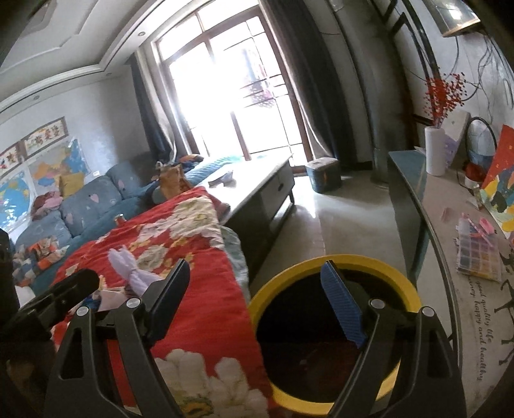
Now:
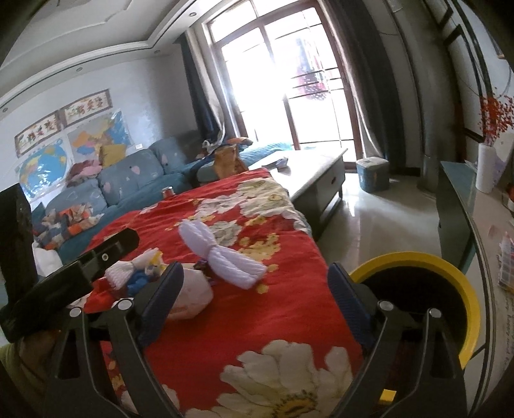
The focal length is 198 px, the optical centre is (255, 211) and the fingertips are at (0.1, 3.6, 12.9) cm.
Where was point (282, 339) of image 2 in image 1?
[180, 348]
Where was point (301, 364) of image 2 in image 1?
[195, 371]
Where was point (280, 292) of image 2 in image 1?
[186, 307]
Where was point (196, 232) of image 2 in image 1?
[119, 259]
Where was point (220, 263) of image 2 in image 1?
[137, 285]
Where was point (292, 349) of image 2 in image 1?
[188, 357]
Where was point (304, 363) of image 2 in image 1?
[197, 370]
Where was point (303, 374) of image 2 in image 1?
[197, 379]
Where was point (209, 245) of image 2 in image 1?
[130, 270]
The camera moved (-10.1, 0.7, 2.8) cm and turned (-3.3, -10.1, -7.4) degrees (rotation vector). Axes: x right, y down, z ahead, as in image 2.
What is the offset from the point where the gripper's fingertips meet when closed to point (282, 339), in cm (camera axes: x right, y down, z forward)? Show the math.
In image 1: (180, 348)
Lens distortion: too large to triangulate
Estimated depth ≈ 17.2 cm
Right of the camera ≈ 2.8 cm
Down from the camera ≈ 13.2 cm
From the fingertips = (right, down, depth) - fingertips = (2.8, 13.2, 17.2) - (0.1, 3.6, 12.9) = (2.7, 9.6, 4.3) cm
Would the fingertips close on that exact spot? no
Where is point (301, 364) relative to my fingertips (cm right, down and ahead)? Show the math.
In image 1: (195, 371)
Lens distortion: too large to triangulate
Estimated depth ≈ 14.3 cm
Right of the camera ≈ 4.4 cm
Down from the camera ≈ 14.6 cm
From the fingertips = (right, down, depth) - fingertips = (4.4, 14.6, 14.3) - (0.1, 3.6, 12.9) = (4.3, 11.0, 1.4) cm
Would the fingertips close on that exact spot? no
